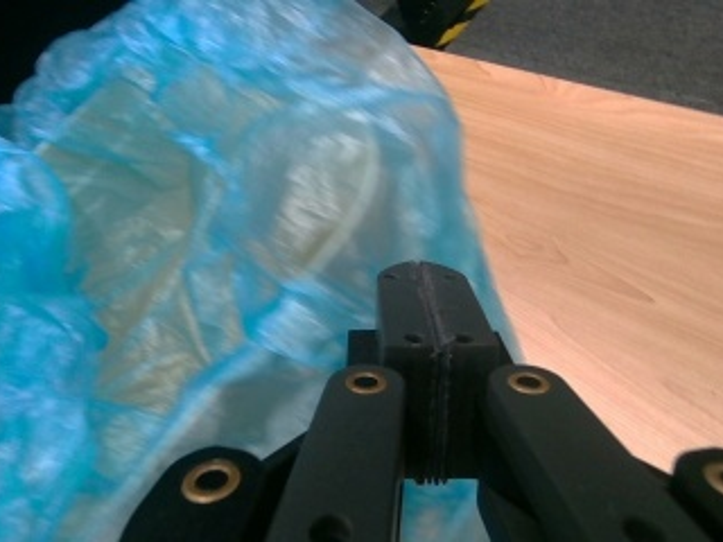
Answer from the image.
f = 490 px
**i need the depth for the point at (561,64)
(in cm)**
Roughly 129.5 centimeters.

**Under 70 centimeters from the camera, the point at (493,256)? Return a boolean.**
true

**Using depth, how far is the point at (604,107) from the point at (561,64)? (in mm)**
I'd say 964 millimeters.

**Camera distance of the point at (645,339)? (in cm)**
35.7 centimeters.

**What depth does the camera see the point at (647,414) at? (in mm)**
The depth is 334 millimeters.

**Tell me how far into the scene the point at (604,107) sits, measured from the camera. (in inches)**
Around 18.4 inches.

